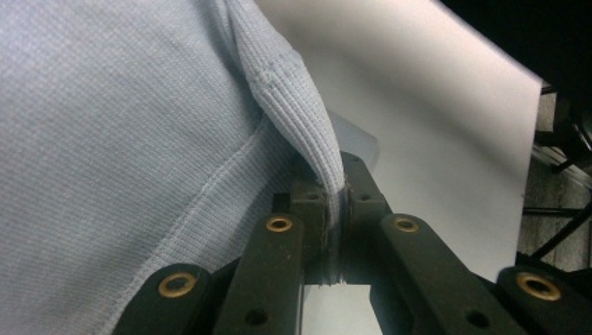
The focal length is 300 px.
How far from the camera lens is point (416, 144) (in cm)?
17.0

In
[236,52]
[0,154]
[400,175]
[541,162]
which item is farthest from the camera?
[541,162]

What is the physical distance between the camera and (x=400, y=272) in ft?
0.200

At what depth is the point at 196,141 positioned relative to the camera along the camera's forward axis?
0.106 meters

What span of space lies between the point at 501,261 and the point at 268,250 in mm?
145

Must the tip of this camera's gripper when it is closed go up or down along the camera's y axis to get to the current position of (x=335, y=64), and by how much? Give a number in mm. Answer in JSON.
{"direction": "up", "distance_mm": 69}

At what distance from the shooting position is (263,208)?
118mm

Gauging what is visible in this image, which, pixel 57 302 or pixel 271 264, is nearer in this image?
pixel 271 264

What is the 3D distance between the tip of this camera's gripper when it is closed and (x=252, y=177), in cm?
2.6

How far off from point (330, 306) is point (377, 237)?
6.7 centimetres

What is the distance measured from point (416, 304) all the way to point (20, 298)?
0.105 meters

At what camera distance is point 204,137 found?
107mm

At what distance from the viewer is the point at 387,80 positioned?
0.185 meters

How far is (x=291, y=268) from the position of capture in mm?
59

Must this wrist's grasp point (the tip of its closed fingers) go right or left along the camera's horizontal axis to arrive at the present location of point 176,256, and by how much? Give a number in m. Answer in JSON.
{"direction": "left", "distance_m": 0.049}

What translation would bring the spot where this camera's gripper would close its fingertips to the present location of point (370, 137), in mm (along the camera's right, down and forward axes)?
(29, -23, 43)

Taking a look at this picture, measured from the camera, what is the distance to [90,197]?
0.303 feet

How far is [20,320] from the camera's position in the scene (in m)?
0.086

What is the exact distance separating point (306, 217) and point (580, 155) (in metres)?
0.674

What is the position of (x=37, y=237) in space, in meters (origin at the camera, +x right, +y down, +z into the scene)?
(-0.075, 0.020, 0.087)

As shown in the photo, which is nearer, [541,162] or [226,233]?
[226,233]

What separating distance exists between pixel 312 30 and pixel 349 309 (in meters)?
0.157

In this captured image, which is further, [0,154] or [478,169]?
[478,169]

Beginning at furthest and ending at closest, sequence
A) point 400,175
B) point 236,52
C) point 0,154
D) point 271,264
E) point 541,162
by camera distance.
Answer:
point 541,162 > point 400,175 > point 236,52 > point 0,154 > point 271,264

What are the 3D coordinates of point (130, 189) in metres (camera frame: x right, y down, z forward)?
(-0.053, 0.007, 0.096)

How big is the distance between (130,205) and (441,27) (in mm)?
230

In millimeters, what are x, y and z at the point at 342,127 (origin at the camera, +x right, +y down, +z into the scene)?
(23, -20, 152)
